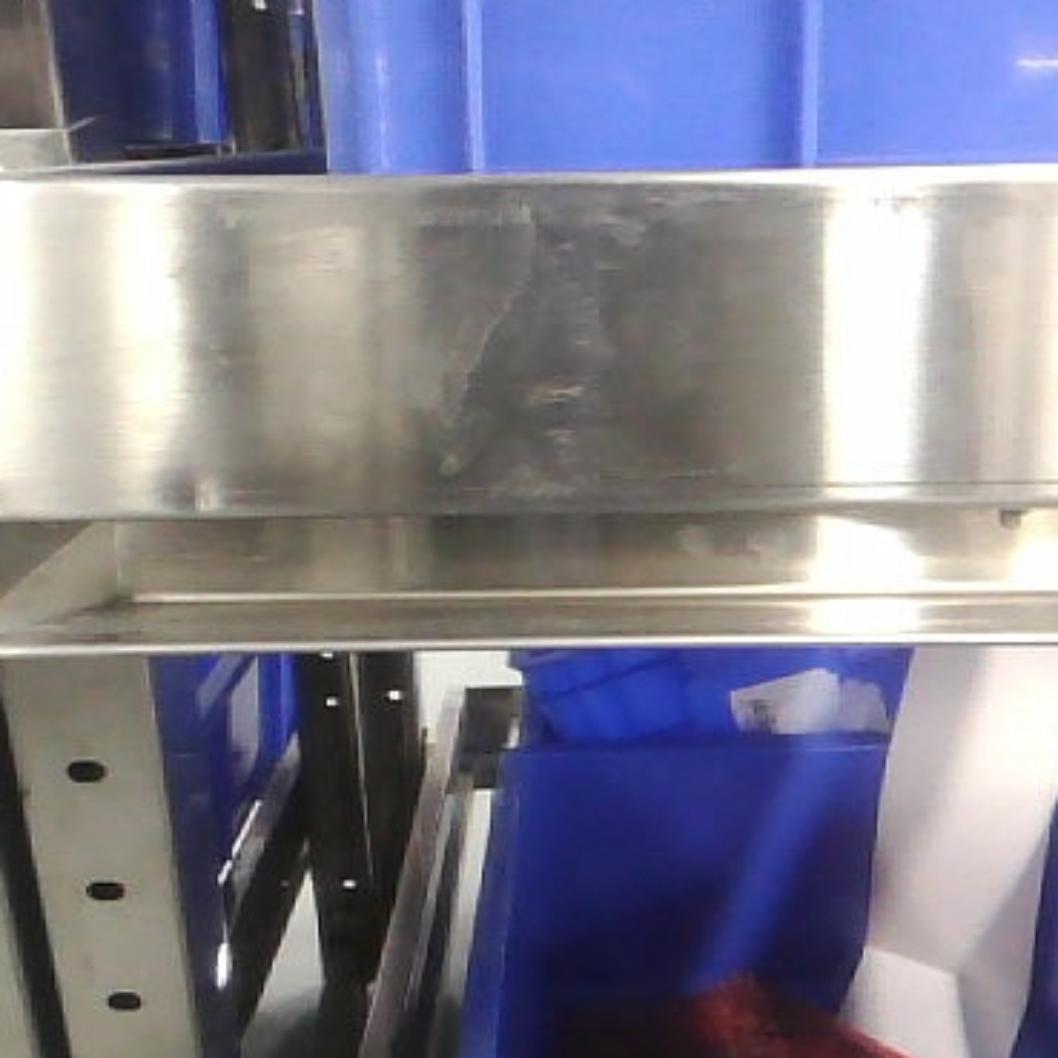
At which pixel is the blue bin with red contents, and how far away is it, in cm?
(586, 873), 92.0 cm
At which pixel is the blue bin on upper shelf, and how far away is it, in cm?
(491, 7), 28.3 cm
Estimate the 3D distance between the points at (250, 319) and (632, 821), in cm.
67.8
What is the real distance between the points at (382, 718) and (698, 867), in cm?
43.7
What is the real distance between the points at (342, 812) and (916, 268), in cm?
108.9
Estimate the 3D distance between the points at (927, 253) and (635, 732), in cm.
69.7
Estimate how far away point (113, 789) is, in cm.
48.4
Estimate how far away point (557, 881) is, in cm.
92.3
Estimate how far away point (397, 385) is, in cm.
28.7
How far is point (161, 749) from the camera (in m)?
0.478
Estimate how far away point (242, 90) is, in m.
1.053
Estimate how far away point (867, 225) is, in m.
0.279
